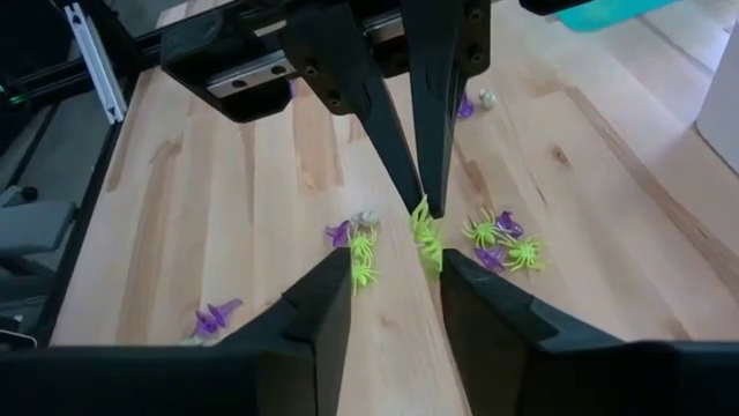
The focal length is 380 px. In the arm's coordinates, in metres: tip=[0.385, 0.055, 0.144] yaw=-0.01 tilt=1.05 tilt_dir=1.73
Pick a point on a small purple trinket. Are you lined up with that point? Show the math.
Small purple trinket: at (506, 224)
Going straight down, the gripper lands at: (457, 384)
Gap right in the picture ≈ 0.050 m
Gap up in the picture ≈ 0.102 m
Picture right, in the arm's axes = (cos(yaw), sin(yaw)) = (cos(-0.01), sin(-0.01)) = (1.000, -0.010)
Picture up, in the arm's axes = (-sin(yaw), cos(yaw)) = (0.010, 1.000)
Move = gap right × picture right + gap up × picture up = 0.050 × (1.000, -0.010) + 0.102 × (0.010, 1.000) = (0.051, 0.101) m
Goal = tip + move = (0.385, 0.055) + (0.051, 0.101) = (0.436, 0.156) m
Distance to move = √(0.051² + 0.101²) = 0.113 m
Lined up (within 0.02 m)? 0.113 ≥ 0.02, so no
